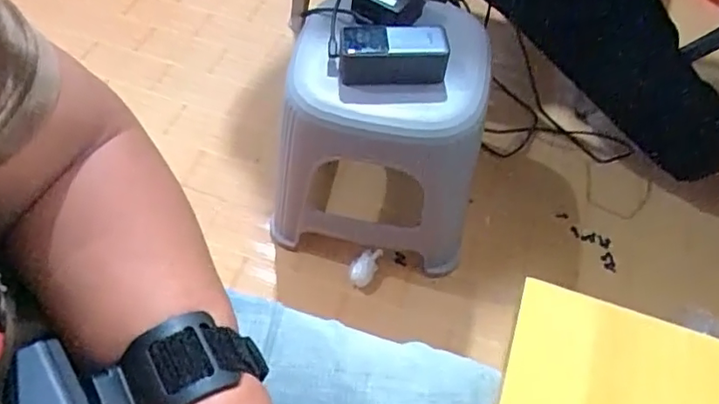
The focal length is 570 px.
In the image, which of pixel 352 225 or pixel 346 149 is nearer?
pixel 346 149

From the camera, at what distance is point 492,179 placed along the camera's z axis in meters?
1.011

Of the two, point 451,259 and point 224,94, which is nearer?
point 451,259

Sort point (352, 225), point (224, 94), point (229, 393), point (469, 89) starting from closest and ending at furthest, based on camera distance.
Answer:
1. point (229, 393)
2. point (469, 89)
3. point (352, 225)
4. point (224, 94)

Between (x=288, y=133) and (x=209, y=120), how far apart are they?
17.22 inches

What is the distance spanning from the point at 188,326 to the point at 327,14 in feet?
2.336

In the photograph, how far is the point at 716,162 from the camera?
879 mm

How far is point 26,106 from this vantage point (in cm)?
22.8

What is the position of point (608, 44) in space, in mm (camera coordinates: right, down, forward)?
(418, -264, 956)

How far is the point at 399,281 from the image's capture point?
0.902 metres

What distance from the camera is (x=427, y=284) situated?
0.907 meters

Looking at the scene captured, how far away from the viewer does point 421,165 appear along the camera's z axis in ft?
2.497

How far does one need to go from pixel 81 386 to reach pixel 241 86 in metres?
1.081

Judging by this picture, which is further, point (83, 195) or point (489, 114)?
point (489, 114)

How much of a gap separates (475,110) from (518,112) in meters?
0.409

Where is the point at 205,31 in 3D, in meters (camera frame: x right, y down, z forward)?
(-0.357, -0.395, 1.322)

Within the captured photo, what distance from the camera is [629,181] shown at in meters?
0.960

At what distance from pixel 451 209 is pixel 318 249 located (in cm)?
23.3

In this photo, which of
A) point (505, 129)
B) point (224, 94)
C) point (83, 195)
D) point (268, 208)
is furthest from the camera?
point (224, 94)

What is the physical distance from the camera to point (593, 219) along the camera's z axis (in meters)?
0.971

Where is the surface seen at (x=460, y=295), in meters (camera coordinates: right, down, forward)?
(0.157, 0.145, 0.893)

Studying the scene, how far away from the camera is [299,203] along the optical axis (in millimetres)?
889

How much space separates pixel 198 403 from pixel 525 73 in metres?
0.959
